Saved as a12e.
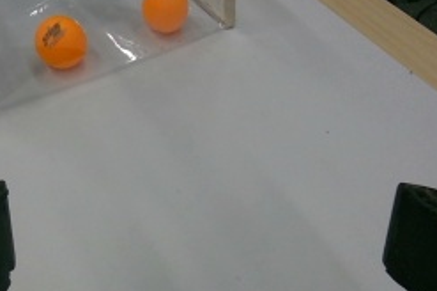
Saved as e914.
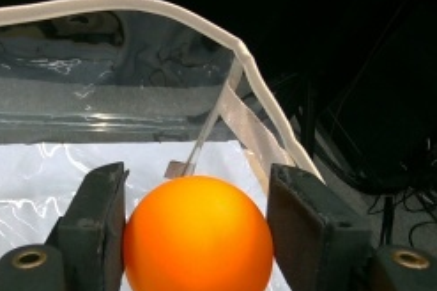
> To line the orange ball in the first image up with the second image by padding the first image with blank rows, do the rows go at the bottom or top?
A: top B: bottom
A
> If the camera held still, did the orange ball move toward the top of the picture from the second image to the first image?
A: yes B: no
A
